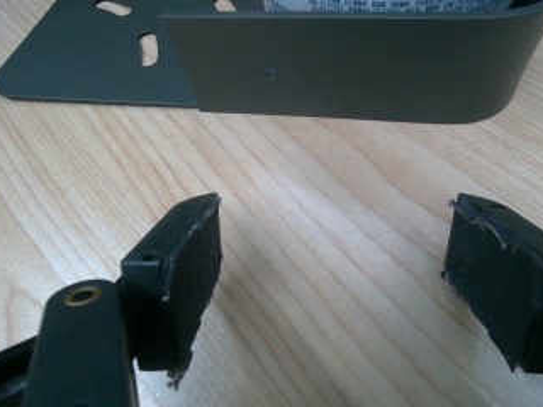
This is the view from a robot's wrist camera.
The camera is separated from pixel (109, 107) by 0.157 m.
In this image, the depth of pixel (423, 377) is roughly 0.089 m.
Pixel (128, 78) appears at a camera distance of 0.161 m.
